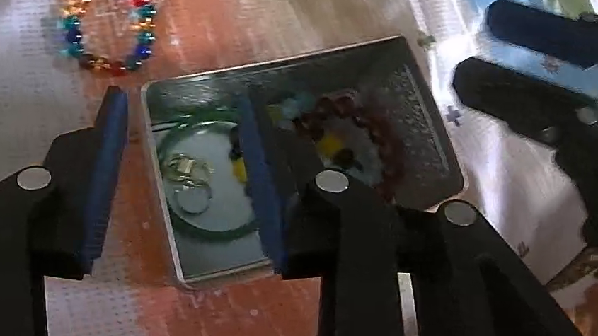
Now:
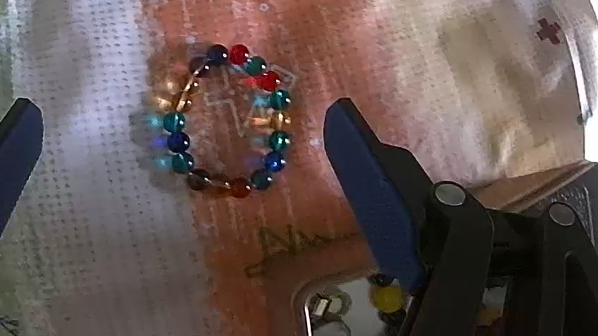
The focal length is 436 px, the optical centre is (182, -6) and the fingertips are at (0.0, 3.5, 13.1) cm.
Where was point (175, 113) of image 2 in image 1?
[73, 17]
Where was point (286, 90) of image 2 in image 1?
[154, 6]
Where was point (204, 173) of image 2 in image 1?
[91, 57]
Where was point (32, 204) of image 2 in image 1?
out of view
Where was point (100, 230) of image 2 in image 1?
[14, 95]
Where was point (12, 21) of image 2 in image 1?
out of view
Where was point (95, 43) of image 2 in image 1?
out of view
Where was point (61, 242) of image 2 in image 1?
out of view
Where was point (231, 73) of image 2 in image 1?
out of view
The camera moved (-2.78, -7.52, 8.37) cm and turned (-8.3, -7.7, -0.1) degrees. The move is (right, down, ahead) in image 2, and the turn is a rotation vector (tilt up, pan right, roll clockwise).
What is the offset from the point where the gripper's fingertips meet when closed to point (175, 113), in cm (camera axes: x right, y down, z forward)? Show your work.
Same point in image 1: (73, 17)
Lens distortion: small
Without the rotation = (73, 17) rotated by (8.3, 7.7, 0.1) degrees = (133, -46)
Disparity in y = -46 - 113 = -159 px
Pixels from centre = -46 - (-6) = -40 px
Depth = (focal length * move down - pixels from centre * move ahead) / disparity = (436 * (-7.52) - (-40) * 8.37) / (-159) = (-3278.72 - (-334.8)) / (-159) = -2943.92 / (-159) = 18.5 cm
Right of the camera ≈ -0.3 cm
Down from the camera ≈ 5.2 cm
Offset = (right, down, depth) - fingertips = (-0.3, 5.2, 18.5) - (0.0, 3.5, 13.1) = (-0.3, 1.7, 5.4) cm
Between the fingers? no
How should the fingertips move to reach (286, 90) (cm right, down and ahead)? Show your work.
Same point in image 1: (154, 6)
Lens distortion: small
Without the rotation = (154, 6) rotated by (8.3, 7.7, 0.1) degrees = (213, -58)
Disparity in y = -58 - 90 = -148 px
Pixels from centre = -58 - (-6) = -52 px
Depth = (focal length * move down - pixels from centre * move ahead) / disparity = (436 * (-7.52) - (-52) * 8.37) / (-148) = (-3278.72 - (-435.24)) / (-148) = -2843.48 / (-148) = 19.2 cm
Right of the camera ≈ 4.8 cm
Down from the camera ≈ 4.4 cm
Offset = (right, down, depth) - fingertips = (4.8, 4.4, 19.2) - (0.0, 3.5, 13.1) = (4.8, 0.9, 6.1) cm
Between the fingers? no
